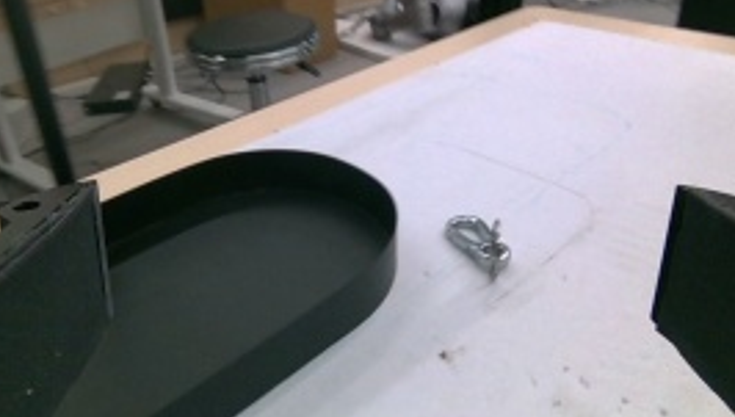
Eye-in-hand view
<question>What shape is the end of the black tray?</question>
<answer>The end of the black tray is rounded, like a half circle.</answer>
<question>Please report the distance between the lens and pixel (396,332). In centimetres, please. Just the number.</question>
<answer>29.1</answer>
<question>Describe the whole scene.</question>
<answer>A black tray with a raised rim sits on a white tabletop with a light wood edge, and a small silver metal clasp lies beside it. Dark gripper fingers show at the left and right edges. A round stool and other items are blurry in the background.</answer>
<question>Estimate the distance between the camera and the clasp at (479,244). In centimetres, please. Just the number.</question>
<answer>34.2</answer>
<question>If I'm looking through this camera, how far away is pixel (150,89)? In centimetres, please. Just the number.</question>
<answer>225.1</answer>
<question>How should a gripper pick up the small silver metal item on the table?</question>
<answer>Pinch it gently across its narrow sides.</answer>
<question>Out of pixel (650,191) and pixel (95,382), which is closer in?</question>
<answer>pixel (95,382)</answer>
